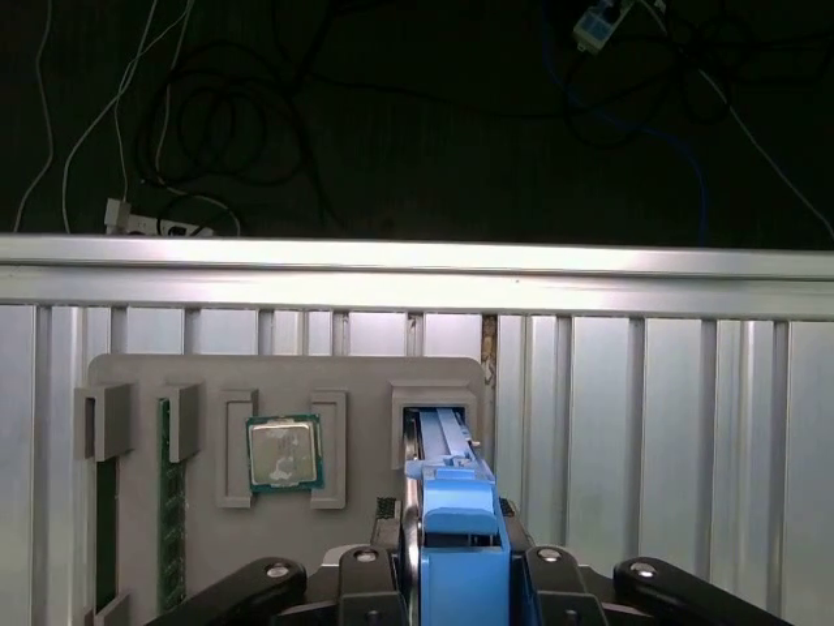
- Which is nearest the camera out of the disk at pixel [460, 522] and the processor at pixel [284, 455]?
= disk
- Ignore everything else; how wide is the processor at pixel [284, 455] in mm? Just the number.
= 36
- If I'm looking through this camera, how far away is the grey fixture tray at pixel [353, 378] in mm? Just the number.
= 267
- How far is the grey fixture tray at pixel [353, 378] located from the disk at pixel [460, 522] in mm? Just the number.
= 157
